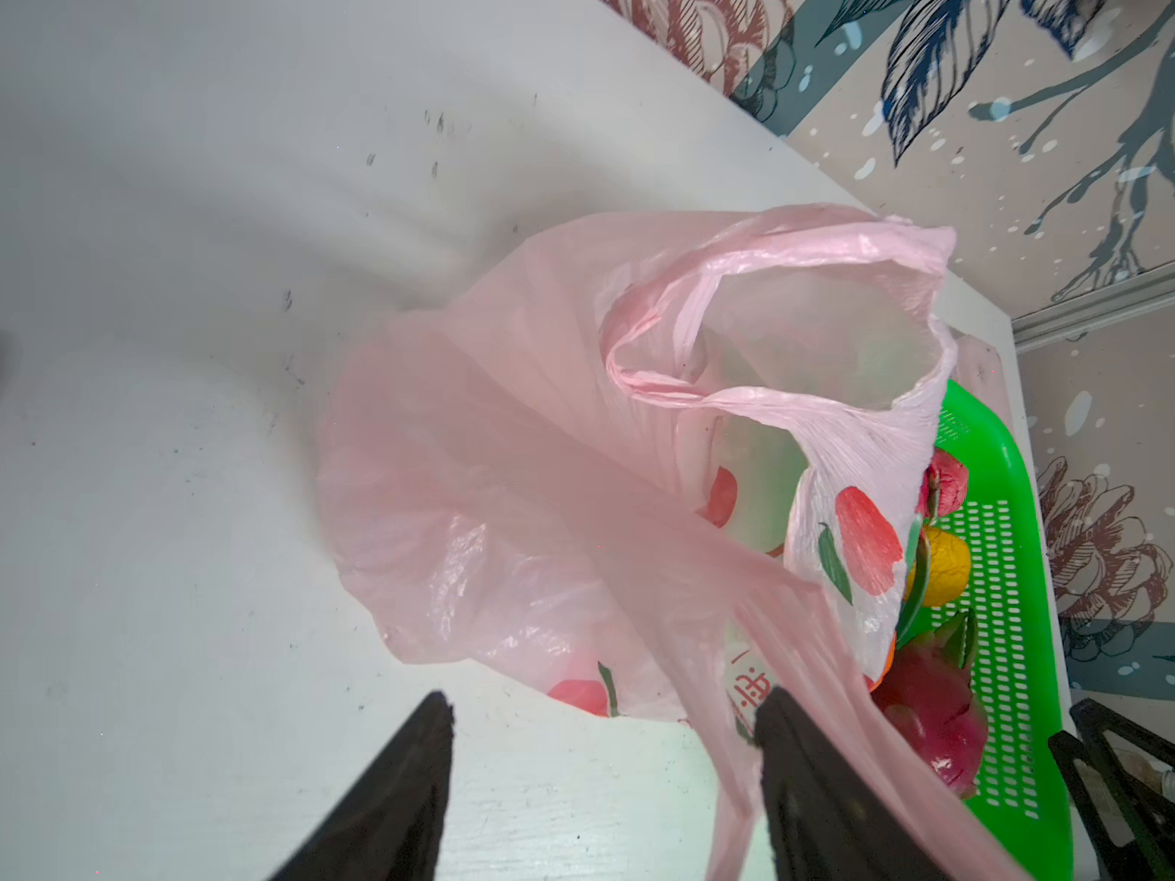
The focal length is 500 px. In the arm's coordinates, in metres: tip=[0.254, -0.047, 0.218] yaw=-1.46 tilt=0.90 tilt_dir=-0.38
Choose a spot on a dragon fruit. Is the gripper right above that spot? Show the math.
Dragon fruit: at (927, 702)
Where the gripper would land: (405, 638)
Offset right in the image ~ 0.352 m
Offset up in the image ~ -0.052 m
Image right, in the arm's axes = (cos(yaw), sin(yaw)) = (cos(-1.46), sin(-1.46)) = (0.111, -0.994)
Image up, in the arm's axes = (-sin(yaw), cos(yaw)) = (0.994, 0.111)
Move = offset right * image right + offset up * image up = 0.352 * (0.111, -0.994) + (-0.052) * (0.994, 0.111) = (-0.013, -0.356) m
Target = tip + move = (0.254, -0.047) + (-0.013, -0.356) = (0.241, -0.403) m
Distance to move = sqrt((-0.013)**2 + (-0.356)**2) = 0.356 m
Lined up (within 0.02 m)? 0.356 >= 0.02, so no
